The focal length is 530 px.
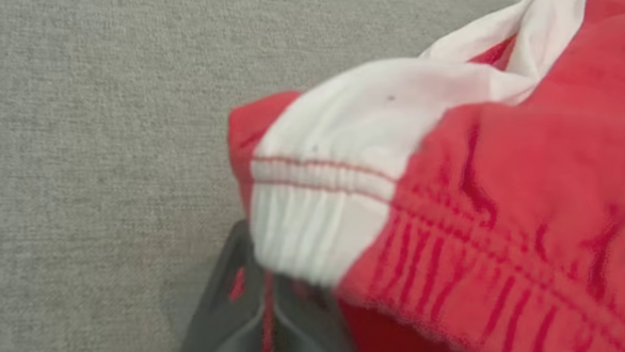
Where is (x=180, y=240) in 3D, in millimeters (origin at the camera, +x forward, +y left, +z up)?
(138, 36, -18)

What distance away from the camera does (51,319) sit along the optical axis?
0.372 ft

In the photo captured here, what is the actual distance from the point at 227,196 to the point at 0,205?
62 mm

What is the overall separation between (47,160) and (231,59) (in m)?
0.079

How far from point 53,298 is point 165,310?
2.7cm

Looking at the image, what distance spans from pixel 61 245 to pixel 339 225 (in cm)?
8.2

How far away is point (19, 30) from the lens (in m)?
0.162

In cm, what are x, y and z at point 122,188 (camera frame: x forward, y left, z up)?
(14.1, 5.3, -0.3)

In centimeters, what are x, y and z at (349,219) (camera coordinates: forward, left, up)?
(8.0, -0.5, -0.7)

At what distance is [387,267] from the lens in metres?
0.077

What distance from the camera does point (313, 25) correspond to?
22.3cm

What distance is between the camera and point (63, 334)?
113 millimetres

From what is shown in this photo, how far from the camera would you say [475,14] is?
11.15 inches

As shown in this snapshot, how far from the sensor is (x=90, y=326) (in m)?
0.116

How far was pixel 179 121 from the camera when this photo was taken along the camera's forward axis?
0.163 metres

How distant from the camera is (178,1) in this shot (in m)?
0.201

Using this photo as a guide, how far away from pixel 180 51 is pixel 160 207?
6.7 cm
